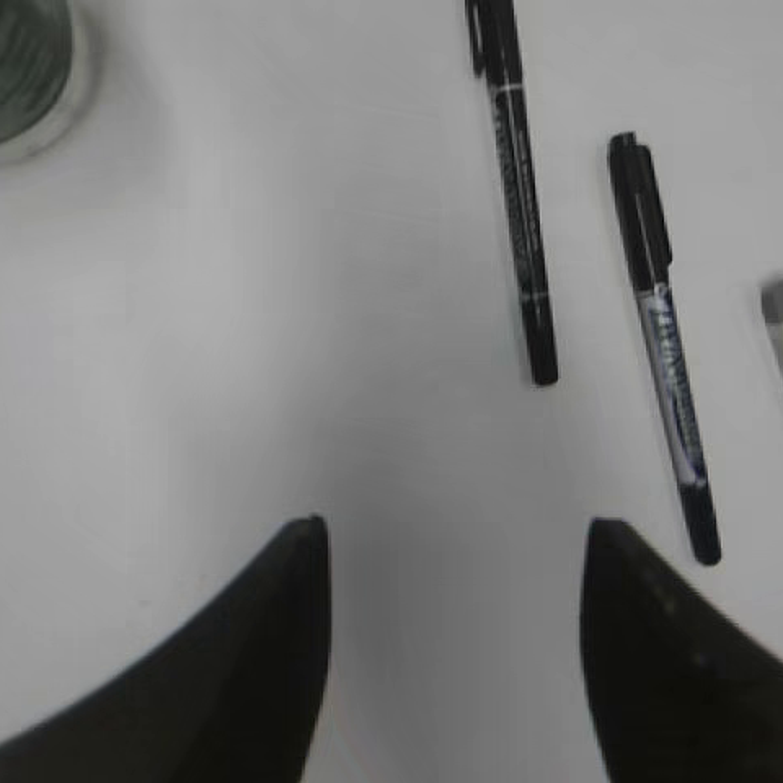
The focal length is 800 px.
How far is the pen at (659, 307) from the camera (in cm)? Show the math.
Actual size ≈ 14.2 cm
Edge pixels: (624, 133), (711, 565)
Size in pixels = √((711 - 624)² + (565 - 133)²) = 441 px
Distance = focal length · actual size / size in pixels = 800 · 14.2 / 441 = 25.8 cm
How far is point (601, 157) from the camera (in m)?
0.255
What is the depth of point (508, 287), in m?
0.252
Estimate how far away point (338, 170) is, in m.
0.241
